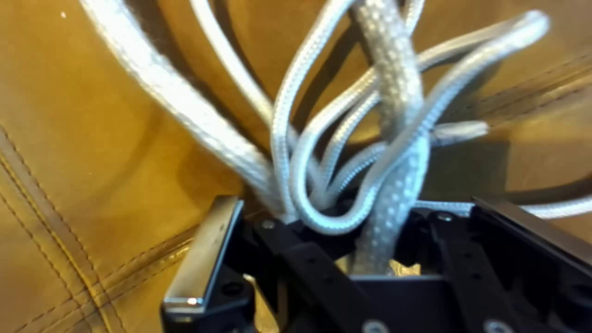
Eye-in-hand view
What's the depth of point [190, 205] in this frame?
160 millimeters
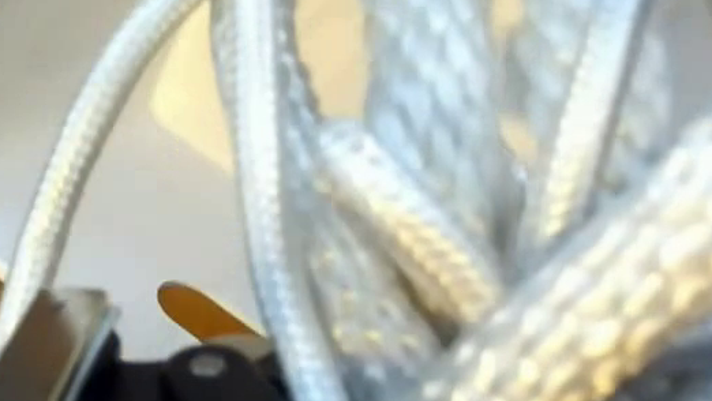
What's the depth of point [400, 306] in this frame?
134 millimeters
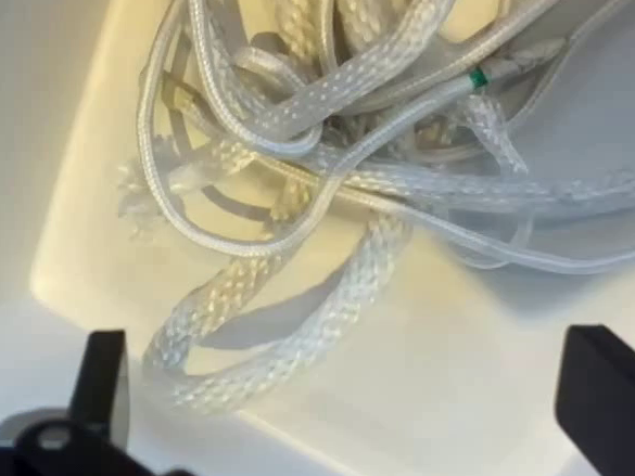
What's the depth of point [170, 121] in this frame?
352 millimeters
